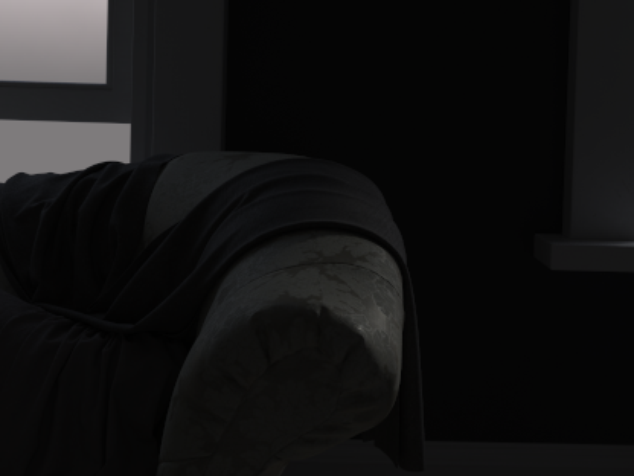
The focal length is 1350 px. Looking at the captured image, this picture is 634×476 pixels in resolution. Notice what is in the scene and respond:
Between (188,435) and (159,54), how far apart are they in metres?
1.66

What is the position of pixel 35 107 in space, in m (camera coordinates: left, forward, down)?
(0.75, 3.64, -0.35)

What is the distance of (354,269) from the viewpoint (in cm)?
224

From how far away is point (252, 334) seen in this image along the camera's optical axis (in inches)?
80.6

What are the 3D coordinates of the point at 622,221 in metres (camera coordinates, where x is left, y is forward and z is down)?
(-0.82, 3.56, -0.04)

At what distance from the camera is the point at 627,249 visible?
134 inches

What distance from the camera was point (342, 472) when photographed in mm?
3757

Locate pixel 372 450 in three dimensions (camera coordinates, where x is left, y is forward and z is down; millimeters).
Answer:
(-156, 3760, 587)

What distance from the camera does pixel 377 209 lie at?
250 centimetres

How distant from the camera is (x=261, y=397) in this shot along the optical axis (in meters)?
2.06

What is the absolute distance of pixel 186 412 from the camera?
2.09m

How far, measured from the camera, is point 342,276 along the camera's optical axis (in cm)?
220

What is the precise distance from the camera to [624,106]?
353 centimetres
